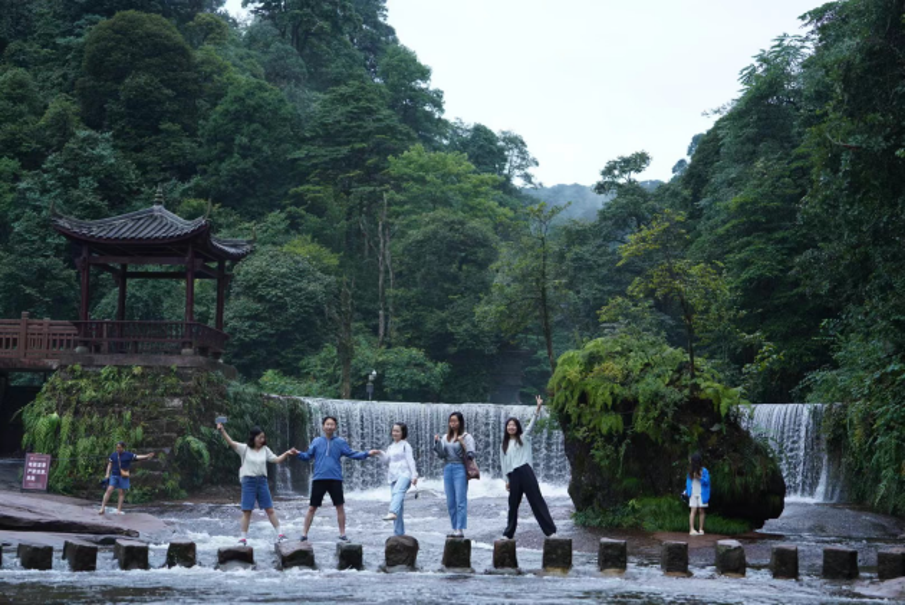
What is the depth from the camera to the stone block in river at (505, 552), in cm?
1116.4
